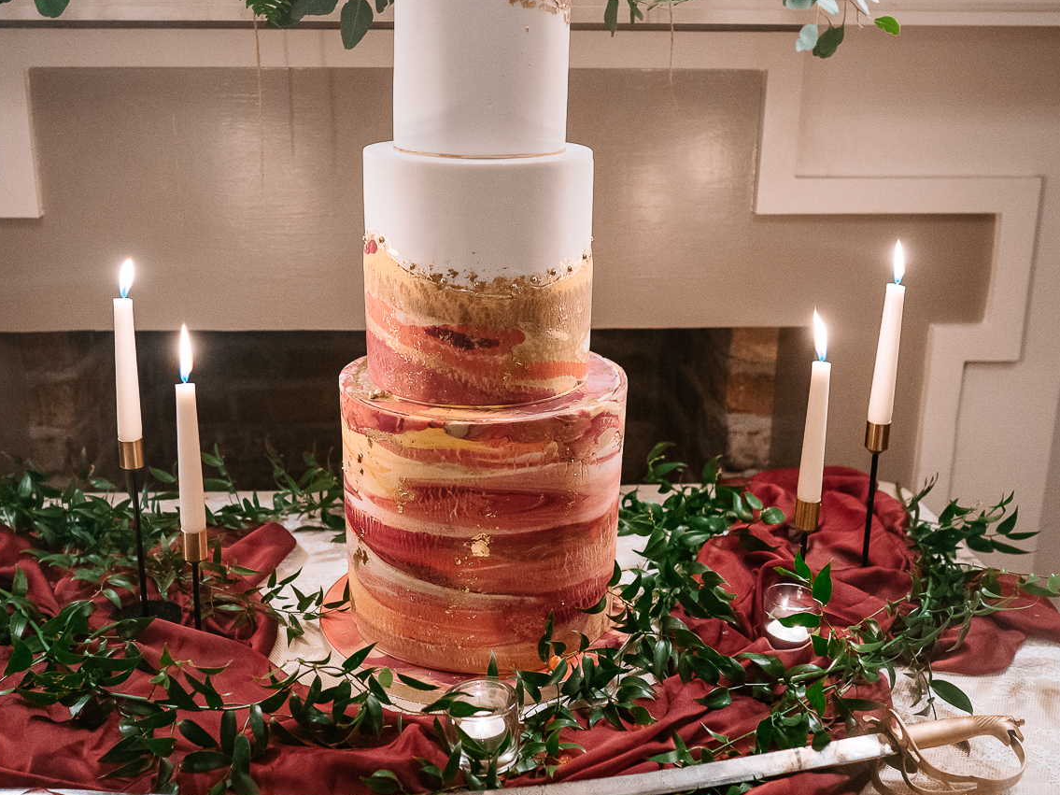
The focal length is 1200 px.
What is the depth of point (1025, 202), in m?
1.515
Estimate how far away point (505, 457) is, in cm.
104.5
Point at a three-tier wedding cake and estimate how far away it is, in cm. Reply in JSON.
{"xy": [481, 305], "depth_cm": 104.8}
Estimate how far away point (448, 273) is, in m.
1.044
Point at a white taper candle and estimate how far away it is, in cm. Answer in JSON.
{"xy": [189, 442], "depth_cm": 105.8}
